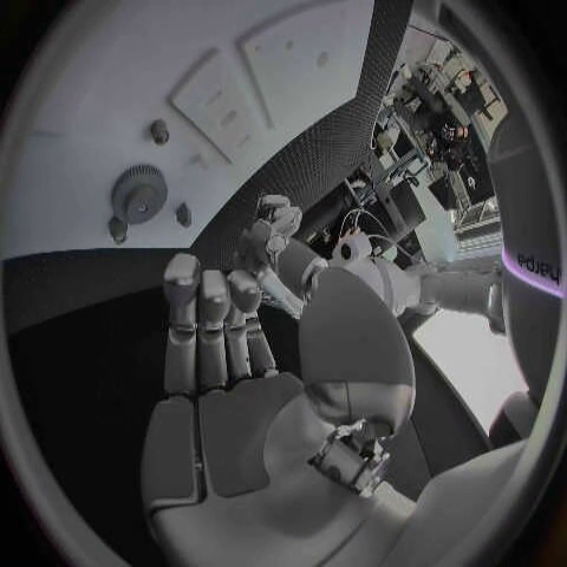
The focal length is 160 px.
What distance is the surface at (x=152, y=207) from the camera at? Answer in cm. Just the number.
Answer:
13.1
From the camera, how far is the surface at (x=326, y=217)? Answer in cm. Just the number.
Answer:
135.6
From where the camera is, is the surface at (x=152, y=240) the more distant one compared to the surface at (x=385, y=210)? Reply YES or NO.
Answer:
NO
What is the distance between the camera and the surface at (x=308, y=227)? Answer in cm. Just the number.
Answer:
137.1
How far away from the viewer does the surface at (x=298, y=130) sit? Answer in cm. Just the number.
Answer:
20.3
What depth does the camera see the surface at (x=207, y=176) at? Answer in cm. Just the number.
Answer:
17.9
